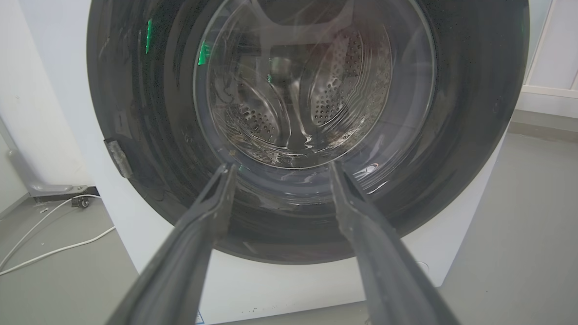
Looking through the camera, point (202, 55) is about 0.267 metres away.
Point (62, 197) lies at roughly 0.936 metres from the camera.
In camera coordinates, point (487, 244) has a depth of 0.687 metres.
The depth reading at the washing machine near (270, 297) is 0.482 metres.
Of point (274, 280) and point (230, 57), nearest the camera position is point (230, 57).
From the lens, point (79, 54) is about 0.236 metres away.
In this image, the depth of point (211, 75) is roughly 0.287 metres.
